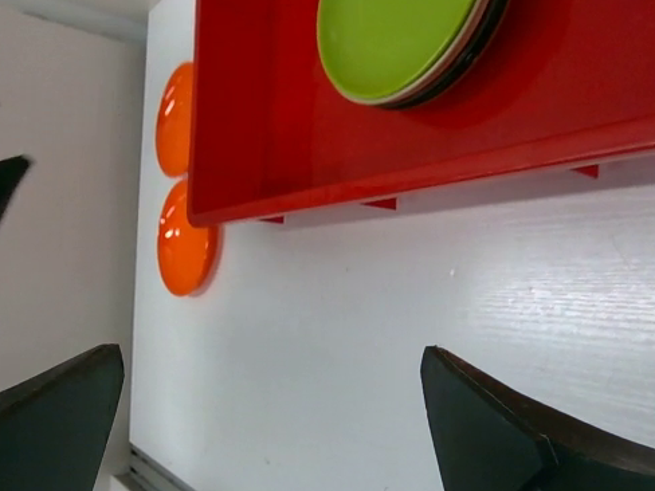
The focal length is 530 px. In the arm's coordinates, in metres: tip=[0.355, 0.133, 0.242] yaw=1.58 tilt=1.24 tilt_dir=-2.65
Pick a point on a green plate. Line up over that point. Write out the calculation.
Green plate: pixel (387, 24)
Spot straight below the gripper: (619, 356)
Error right in the image: about -0.110 m
Error up in the image: about 0.229 m
Image right, in the arm's axes = (cos(yaw), sin(yaw)) = (cos(1.58), sin(1.58)) = (-0.009, 1.000)
Image up, in the arm's axes = (-sin(yaw), cos(yaw)) = (-1.000, -0.009)
Move = error right * image right + error up * image up = -0.110 * (-0.009, 1.000) + 0.229 * (-1.000, -0.009) = (-0.228, -0.112) m
New position = tip + move = (0.355, 0.133) + (-0.228, -0.112) = (0.127, 0.021) m
Length of the move = sqrt((-0.228)^2 + (-0.112)^2) = 0.254 m
Lined up before moving (within 0.02 m)? 0.254 >= 0.02, so no
